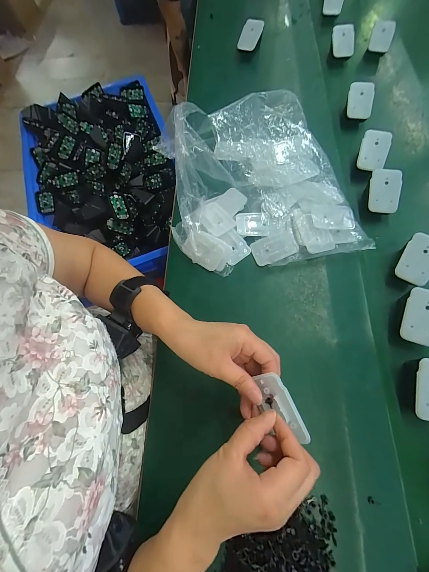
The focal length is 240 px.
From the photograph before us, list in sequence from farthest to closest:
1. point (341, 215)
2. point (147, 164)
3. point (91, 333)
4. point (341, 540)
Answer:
point (147, 164) → point (341, 215) → point (341, 540) → point (91, 333)

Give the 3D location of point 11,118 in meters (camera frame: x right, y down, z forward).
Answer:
(-1.209, -1.000, 1.424)

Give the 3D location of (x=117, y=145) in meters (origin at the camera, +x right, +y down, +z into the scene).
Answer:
(-0.249, -0.363, 0.614)

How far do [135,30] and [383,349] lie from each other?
2064mm

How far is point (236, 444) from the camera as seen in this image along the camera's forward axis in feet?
0.692

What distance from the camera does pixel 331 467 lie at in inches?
10.78

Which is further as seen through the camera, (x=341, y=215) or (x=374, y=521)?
(x=341, y=215)

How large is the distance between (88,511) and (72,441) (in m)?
0.046

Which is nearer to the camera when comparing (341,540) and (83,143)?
(341,540)

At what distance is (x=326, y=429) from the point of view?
28.3cm

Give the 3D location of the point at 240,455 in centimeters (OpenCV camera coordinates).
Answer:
(2.2, 14.5, 20.4)

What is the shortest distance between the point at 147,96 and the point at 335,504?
3.127ft

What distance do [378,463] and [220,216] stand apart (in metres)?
0.381

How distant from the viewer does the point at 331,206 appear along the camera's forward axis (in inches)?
14.47

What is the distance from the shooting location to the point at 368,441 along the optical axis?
0.278 meters

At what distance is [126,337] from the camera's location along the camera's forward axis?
276mm

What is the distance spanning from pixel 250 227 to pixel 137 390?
293 millimetres

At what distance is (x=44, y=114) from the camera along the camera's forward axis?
2.175 feet

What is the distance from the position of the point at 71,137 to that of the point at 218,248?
22.14 inches

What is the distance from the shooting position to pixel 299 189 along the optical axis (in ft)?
1.288

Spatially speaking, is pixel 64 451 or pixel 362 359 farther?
pixel 362 359

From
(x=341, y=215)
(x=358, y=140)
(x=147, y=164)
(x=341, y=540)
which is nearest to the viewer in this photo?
(x=341, y=540)

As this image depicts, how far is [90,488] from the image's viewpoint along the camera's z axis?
0.554 feet
